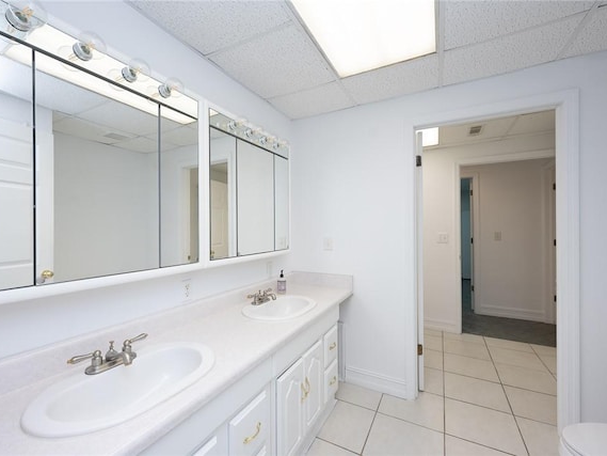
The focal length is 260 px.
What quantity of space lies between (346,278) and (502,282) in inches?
117

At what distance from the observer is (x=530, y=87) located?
5.73 feet

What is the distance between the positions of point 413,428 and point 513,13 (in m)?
2.38

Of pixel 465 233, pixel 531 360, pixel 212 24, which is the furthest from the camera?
pixel 465 233

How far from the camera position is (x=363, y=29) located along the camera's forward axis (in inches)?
55.9

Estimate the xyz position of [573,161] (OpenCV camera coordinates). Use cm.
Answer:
(160, -40, 164)

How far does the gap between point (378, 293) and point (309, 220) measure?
843 mm

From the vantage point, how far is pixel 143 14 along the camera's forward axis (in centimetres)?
122

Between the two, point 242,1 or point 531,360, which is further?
point 531,360

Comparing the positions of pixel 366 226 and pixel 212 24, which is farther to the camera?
pixel 366 226

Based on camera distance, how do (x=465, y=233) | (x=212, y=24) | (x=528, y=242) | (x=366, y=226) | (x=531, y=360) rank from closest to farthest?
(x=212, y=24)
(x=366, y=226)
(x=531, y=360)
(x=528, y=242)
(x=465, y=233)

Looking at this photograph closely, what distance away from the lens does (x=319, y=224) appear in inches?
93.2

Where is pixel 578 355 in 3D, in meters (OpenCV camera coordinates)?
(1.62, 0.75, 1.63)

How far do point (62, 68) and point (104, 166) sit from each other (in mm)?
355

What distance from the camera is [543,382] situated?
227cm

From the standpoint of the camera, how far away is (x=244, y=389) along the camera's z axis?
104 cm

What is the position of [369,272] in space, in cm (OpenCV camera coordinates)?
(53, 36, 219)

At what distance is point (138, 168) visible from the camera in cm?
118

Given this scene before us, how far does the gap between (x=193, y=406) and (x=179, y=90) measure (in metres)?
1.35

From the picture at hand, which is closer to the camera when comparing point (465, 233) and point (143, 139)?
point (143, 139)

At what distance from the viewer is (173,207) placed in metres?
1.30

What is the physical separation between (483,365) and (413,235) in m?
1.59

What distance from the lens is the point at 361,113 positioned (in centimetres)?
220
